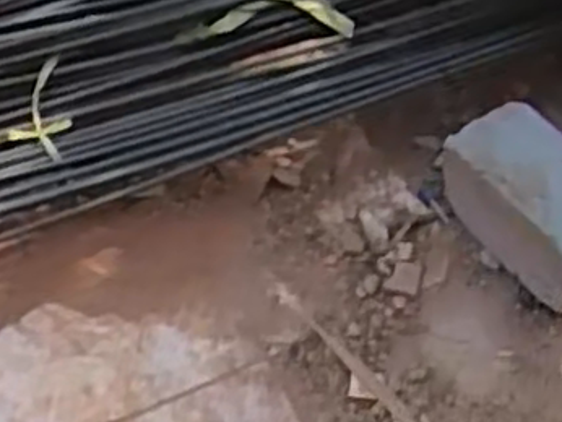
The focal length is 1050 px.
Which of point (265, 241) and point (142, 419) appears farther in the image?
point (265, 241)

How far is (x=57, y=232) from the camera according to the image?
111.4 centimetres

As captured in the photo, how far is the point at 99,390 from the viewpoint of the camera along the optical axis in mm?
1020

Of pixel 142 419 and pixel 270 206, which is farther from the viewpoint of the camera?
pixel 270 206

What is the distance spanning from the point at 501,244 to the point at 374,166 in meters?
0.204

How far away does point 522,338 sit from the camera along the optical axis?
99.4 centimetres

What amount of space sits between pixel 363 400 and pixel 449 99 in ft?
1.234

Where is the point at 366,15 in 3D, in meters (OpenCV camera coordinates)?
(0.098, -0.225, 1.201)

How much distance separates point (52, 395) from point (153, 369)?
3.89 inches

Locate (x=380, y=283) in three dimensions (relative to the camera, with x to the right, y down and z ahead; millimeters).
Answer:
(100, 72, 1043)

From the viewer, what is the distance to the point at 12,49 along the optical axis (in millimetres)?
1207

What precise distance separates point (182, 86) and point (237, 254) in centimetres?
20.9

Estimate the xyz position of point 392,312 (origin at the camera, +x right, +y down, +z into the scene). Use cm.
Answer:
(10.9, 9.9, 102.6)

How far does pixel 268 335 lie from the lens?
1.035 metres

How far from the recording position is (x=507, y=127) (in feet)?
3.382

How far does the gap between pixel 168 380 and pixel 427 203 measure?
329 mm

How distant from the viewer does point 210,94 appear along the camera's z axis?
1180mm

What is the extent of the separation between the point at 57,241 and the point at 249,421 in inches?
11.58

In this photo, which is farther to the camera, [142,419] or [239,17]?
[239,17]

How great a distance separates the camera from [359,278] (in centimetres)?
105.1

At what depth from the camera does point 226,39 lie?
47.46 inches
